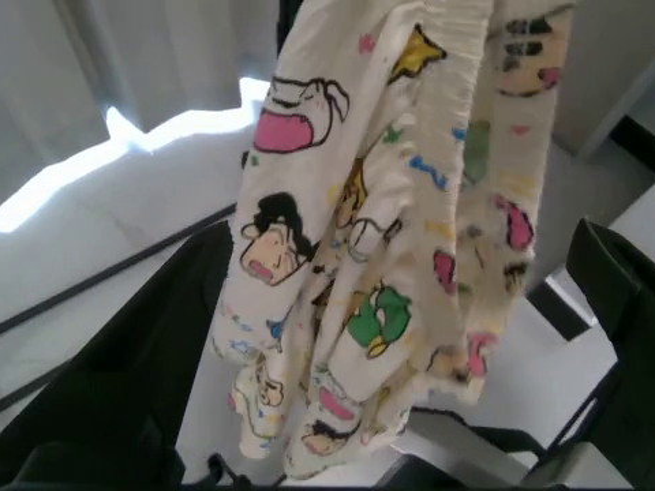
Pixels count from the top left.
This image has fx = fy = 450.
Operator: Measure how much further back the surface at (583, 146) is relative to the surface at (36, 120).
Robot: 37.1 cm
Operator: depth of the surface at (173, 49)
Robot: 103.0 cm
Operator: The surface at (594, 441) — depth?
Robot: 39.0 cm
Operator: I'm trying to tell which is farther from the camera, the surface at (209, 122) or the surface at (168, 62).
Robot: The surface at (209, 122)
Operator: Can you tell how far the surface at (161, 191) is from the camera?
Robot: 110.4 cm
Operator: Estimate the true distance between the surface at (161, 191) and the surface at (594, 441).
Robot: 101.1 cm
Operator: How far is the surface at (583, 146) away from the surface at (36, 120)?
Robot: 145.2 cm
